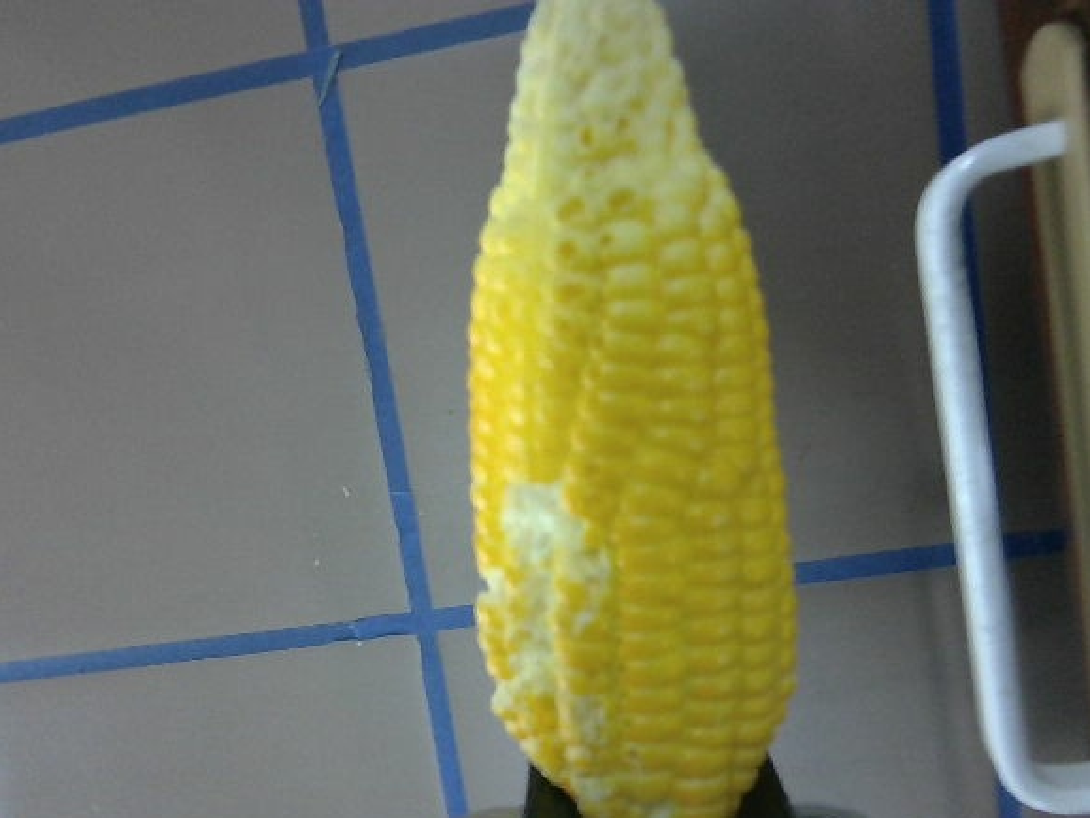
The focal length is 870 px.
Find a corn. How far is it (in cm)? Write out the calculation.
Pixel: (638, 604)
Endpoints: (472, 459), (775, 445)
Span in the image = sqrt((775 - 472)**2 + (459 - 445)**2) = 303 px
Real span ~ 4.2 cm
Depth = focal length * real span / span in the image = 870 * 4.2 / 303 = 12.1 cm
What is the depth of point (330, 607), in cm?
39.7
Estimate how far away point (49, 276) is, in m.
0.38
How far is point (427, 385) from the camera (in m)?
0.38
